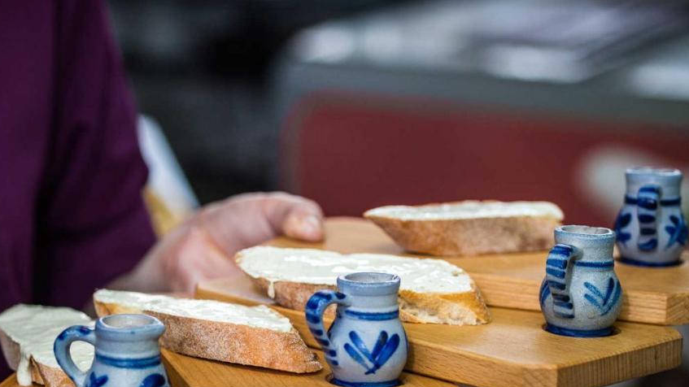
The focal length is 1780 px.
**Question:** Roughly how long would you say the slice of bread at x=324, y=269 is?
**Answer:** 12.3 centimeters

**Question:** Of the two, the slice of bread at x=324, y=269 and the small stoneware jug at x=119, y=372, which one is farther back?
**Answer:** the slice of bread

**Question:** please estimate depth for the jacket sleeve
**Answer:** 104.4 centimeters

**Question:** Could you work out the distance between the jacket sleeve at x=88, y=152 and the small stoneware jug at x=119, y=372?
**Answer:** 30.4 centimeters

